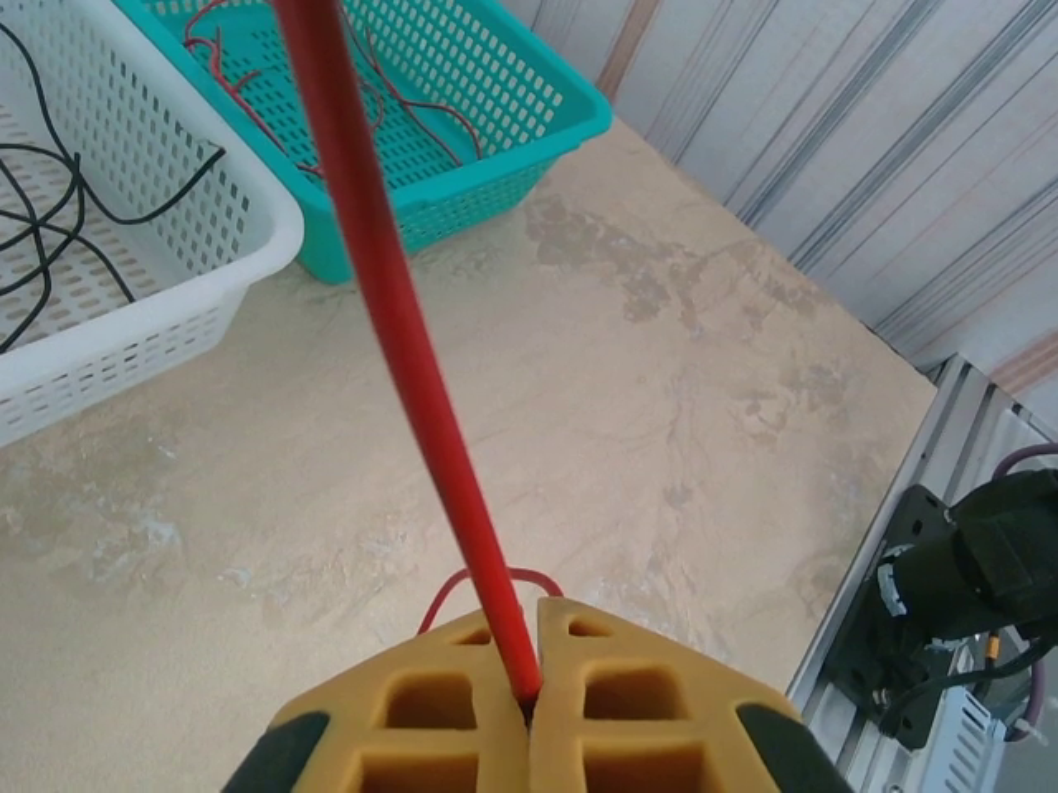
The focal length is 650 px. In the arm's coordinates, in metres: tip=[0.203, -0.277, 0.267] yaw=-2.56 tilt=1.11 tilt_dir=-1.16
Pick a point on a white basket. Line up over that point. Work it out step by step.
White basket: at (126, 111)
Spot straight below the gripper: (340, 779)
Error right in the image ≈ -0.184 m
Error up in the image ≈ 0.316 m
Image right, in the arm's axes = (cos(yaw), sin(yaw)) = (cos(-2.56), sin(-2.56)) = (-0.836, -0.549)
Image up, in the arm's axes = (-sin(yaw), cos(yaw)) = (0.549, -0.836)
Move = error right * image right + error up * image up = -0.184 * (-0.836, -0.549) + 0.316 * (0.549, -0.836) = (0.327, -0.163) m
New position = tip + move = (0.203, -0.277) + (0.327, -0.163) = (0.530, -0.440) m
Length of the move = sqrt(0.327^2 + (-0.163)^2) = 0.365 m
Lined up before moving (within 0.02 m)? 0.365 >= 0.02, so no
